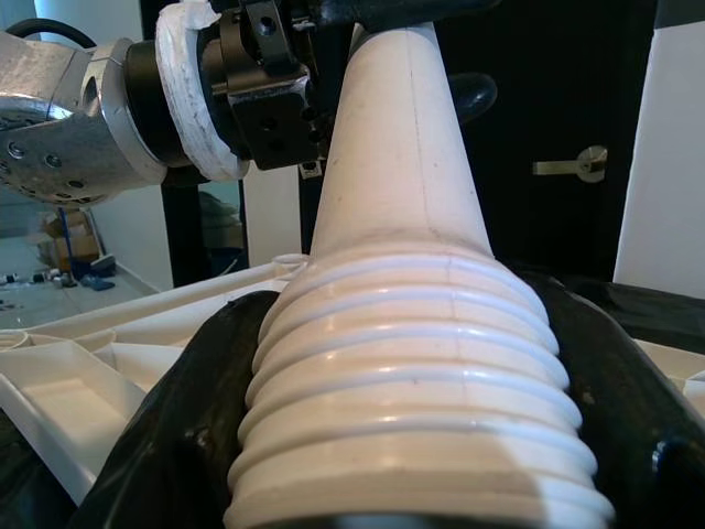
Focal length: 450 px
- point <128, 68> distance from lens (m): 0.16
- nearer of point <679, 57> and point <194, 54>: point <194, 54>
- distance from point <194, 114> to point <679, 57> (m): 0.69
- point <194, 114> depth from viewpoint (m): 0.16
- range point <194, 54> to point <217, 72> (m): 0.01
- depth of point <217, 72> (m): 0.15
